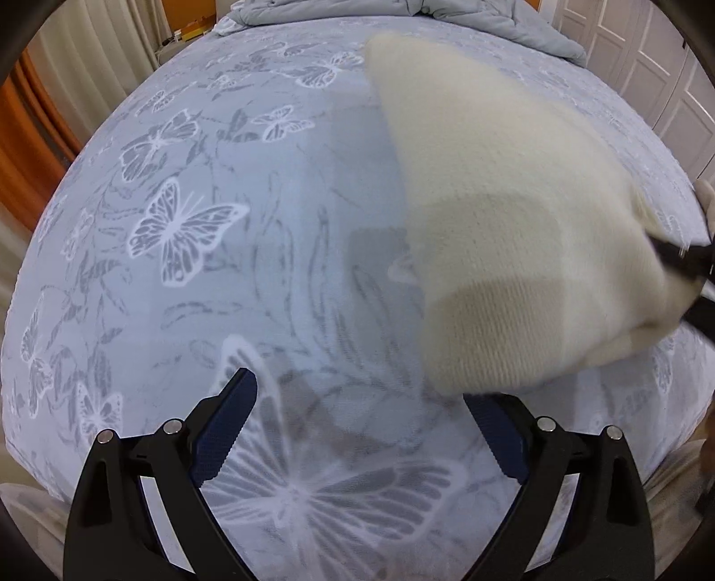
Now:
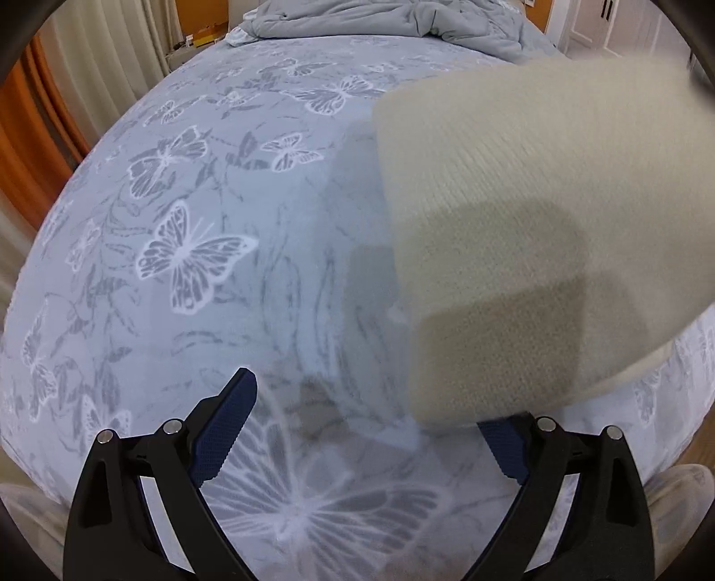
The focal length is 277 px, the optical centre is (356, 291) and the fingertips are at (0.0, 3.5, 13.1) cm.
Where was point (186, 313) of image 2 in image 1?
[176, 286]
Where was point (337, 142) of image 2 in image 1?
[328, 111]
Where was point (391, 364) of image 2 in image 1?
[393, 325]
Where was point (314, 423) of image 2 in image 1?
[311, 394]
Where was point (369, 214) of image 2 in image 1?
[363, 175]
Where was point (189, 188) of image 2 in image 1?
[180, 166]
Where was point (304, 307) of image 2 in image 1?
[297, 269]
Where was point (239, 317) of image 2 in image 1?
[230, 284]
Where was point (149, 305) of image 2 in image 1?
[139, 282]
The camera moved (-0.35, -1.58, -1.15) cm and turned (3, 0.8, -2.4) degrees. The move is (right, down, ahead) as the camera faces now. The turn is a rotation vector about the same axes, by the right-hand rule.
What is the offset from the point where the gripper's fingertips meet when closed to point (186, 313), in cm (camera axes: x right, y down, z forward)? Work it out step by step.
In image 1: (176, 286)
Lens distortion: too large to triangulate
Depth by eye ~ 16.5 cm
Right of the camera ~ -11.8 cm
Down from the camera ~ 1.6 cm
From the fingertips = (right, down, depth) - fingertips = (-11.8, 1.6, 16.5) - (0.0, 3.5, 13.1) = (-11.8, -1.9, 3.4) cm
Is that point where the fingertips would close? no
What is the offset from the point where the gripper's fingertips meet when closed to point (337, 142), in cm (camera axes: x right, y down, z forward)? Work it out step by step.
In image 1: (328, 111)
Lens distortion: too large to triangulate
Depth by eye ~ 25.2 cm
Right of the camera ~ -1.9 cm
Down from the camera ~ -15.2 cm
From the fingertips = (right, down, depth) - fingertips = (-1.9, -15.2, 25.2) - (0.0, 3.5, 13.1) = (-1.9, -18.7, 12.1) cm
Is that point where the fingertips would close? no
